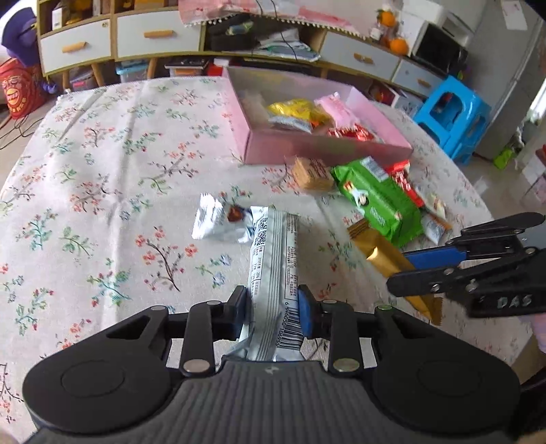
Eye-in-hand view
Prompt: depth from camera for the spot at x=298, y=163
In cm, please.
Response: Approx. 26.2 cm

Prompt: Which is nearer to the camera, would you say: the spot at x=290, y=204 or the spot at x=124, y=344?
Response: The spot at x=124, y=344

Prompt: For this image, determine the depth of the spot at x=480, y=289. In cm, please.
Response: Approx. 10.3 cm

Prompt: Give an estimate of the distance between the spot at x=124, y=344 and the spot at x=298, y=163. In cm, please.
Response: Approx. 23.8 cm

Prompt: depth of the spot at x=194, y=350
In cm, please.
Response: Approx. 6.6 cm

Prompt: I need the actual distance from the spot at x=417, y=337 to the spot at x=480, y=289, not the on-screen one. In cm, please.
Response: Approx. 7.2 cm

